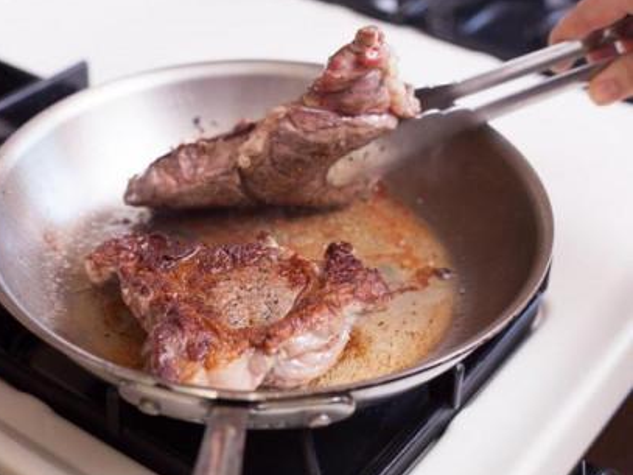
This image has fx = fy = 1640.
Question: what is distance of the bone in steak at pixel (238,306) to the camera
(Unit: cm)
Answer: About 82.6 cm

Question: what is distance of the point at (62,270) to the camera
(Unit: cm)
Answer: About 89.5 cm

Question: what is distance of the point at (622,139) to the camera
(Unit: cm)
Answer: About 103.3 cm

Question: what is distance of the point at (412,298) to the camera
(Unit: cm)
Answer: About 88.7 cm

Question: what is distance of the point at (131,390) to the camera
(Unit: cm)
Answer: About 74.6 cm

